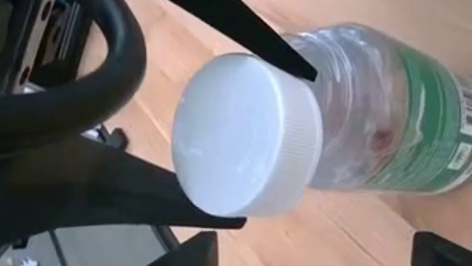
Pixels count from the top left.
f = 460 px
> Advance the TCP 16 centimetres along its approach direction: would it remain short of the green label seen at column 444, row 144?
no
> lateral/vertical alignment correction for the green label seen at column 444, row 144
Report lengths in centimeters. Just the number. Count left and down as positive.
(-5.4, -0.4)
> Need to align with the bottle seen at column 379, row 127: what's my horizontal and vertical correction (centimeters)? Just the number. Count left and down as positive.
(-2.3, -1.7)
> How far forward of the tool tip is the bottle seen at column 379, row 127, along the tool axis (centimeters)? Just the number.
4.9
